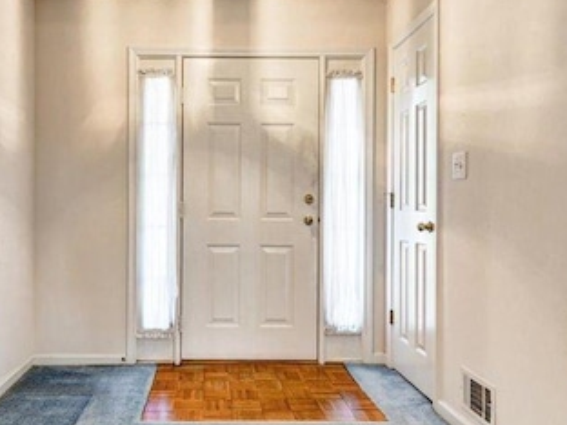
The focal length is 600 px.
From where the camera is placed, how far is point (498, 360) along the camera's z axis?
2417 mm

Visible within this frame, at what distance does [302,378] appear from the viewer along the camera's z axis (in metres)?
3.53

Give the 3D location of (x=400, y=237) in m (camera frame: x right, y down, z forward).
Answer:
(0.67, 0.15, 3.65)

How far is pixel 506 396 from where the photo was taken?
92.7 inches

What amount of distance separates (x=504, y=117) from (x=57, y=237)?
260 cm

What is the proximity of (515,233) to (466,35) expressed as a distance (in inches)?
38.1

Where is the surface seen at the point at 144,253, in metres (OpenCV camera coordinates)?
(-0.88, 0.26, 3.70)

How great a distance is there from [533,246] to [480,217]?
43 centimetres

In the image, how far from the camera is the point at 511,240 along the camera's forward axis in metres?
2.34

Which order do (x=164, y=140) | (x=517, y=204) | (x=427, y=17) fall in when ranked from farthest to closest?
(x=164, y=140) → (x=427, y=17) → (x=517, y=204)

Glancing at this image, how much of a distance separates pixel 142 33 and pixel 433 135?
1872mm

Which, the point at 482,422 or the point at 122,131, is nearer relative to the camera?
the point at 482,422

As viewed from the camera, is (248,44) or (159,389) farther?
(248,44)

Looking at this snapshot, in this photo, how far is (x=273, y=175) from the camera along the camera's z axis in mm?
3841

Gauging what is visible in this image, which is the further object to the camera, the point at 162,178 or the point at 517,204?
the point at 162,178

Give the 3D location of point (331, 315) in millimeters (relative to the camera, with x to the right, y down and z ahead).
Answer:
(292, 653, 3872)

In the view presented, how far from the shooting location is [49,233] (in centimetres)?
362

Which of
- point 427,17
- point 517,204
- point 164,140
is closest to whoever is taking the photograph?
point 517,204

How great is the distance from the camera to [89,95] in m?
3.66

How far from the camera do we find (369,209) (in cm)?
389

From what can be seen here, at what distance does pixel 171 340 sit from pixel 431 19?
237cm

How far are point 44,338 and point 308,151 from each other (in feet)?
6.67

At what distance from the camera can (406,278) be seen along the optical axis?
355 centimetres
